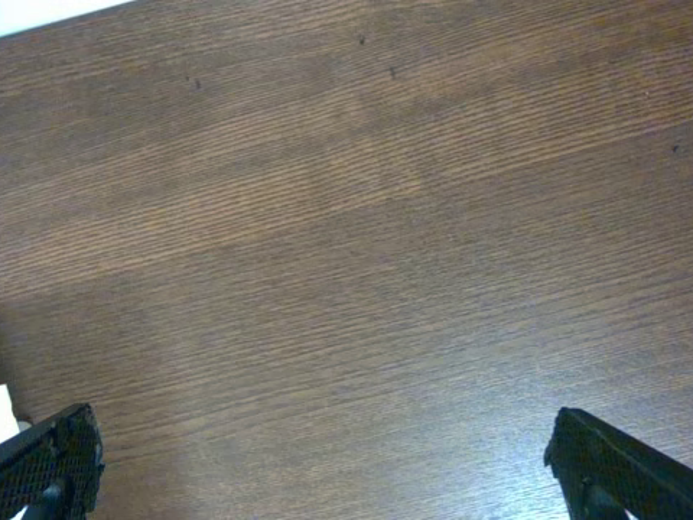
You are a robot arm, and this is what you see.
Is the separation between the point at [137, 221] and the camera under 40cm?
Yep
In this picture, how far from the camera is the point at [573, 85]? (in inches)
10.6in
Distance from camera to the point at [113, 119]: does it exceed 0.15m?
Yep
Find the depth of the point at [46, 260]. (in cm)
25.9cm
